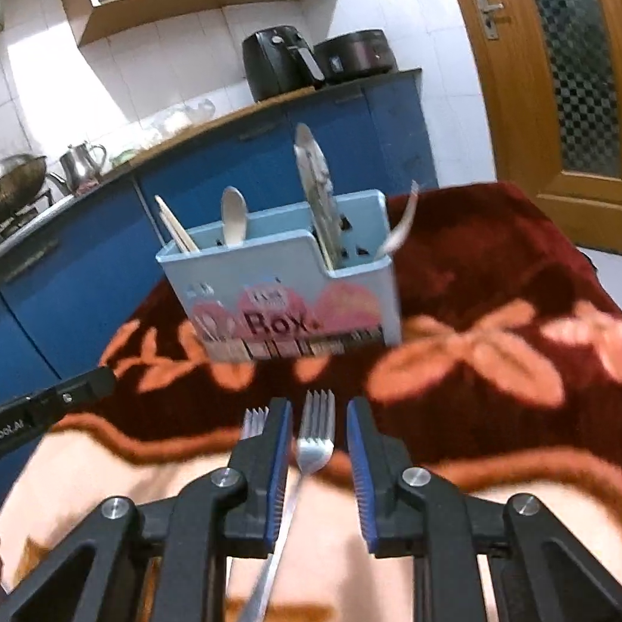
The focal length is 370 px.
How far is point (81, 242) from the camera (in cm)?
63.9
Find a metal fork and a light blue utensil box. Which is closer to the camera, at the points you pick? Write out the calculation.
Metal fork: pixel (316, 433), depth ≈ 23.3 cm
Light blue utensil box: pixel (260, 298), depth ≈ 28.0 cm
Comparison: 23.3 < 28.0
Closer to the camera: metal fork
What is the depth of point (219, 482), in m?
0.08
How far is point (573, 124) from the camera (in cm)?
95.8
